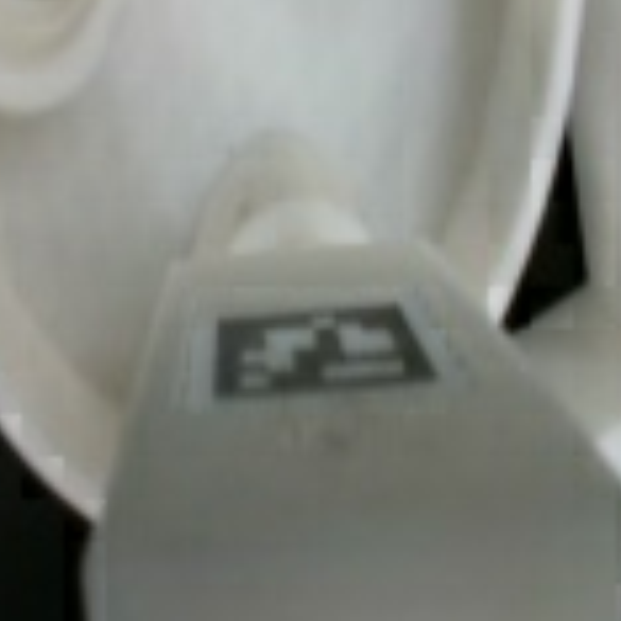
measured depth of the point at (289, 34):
146 mm
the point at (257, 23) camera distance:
145 mm
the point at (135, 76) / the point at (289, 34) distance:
27 mm
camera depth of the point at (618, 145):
144 mm
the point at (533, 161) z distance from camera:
143 mm
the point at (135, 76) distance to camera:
142 mm
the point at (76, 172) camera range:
143 mm
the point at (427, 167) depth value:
153 mm
